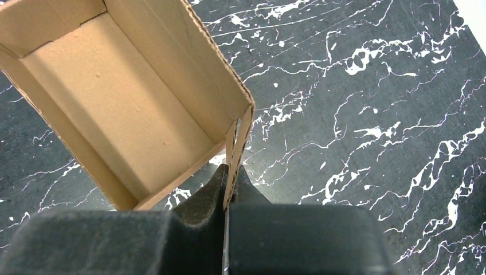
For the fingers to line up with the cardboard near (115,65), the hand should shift 11cm to the left.
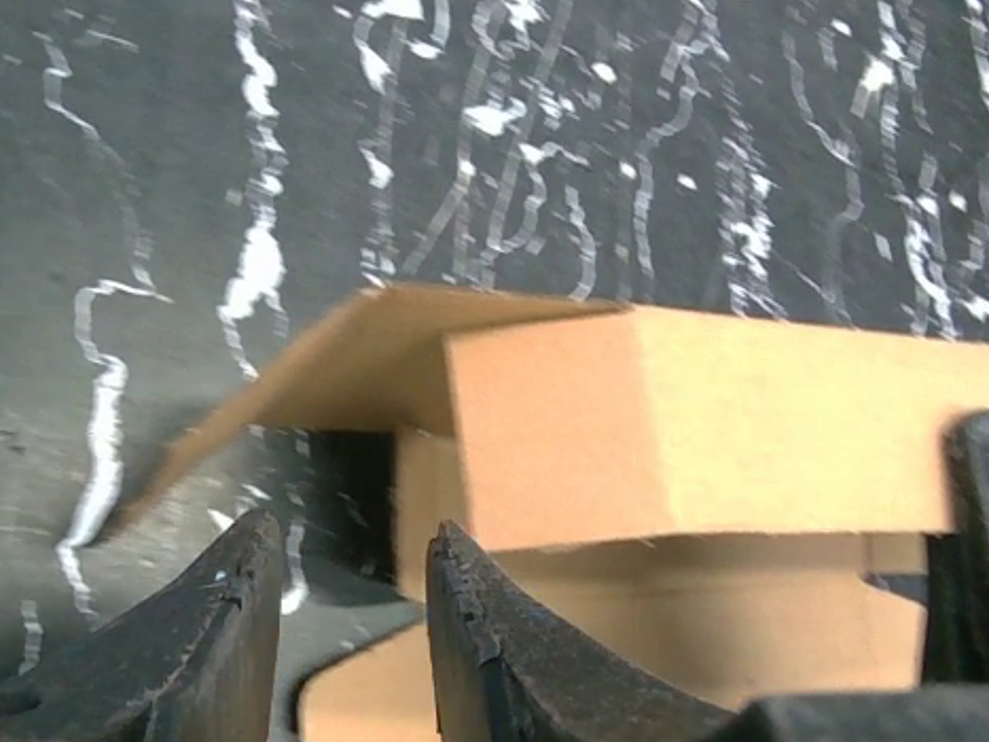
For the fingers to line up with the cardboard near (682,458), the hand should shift 6cm to the right.
